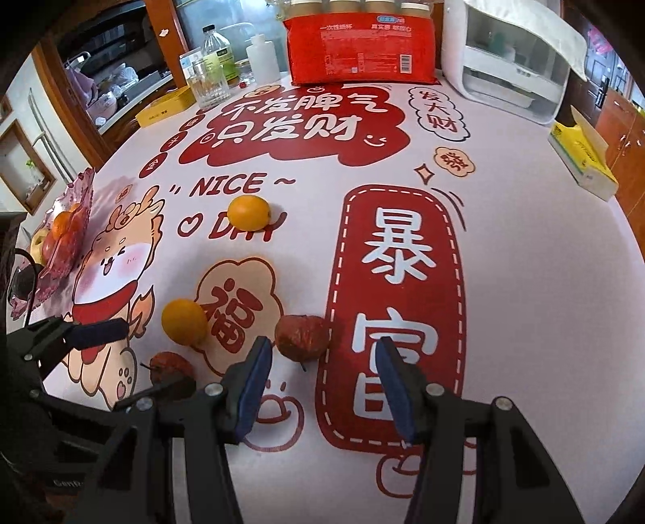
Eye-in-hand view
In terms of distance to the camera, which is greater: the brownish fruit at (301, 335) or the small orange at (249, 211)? small orange
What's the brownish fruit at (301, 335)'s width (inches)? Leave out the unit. 1.2
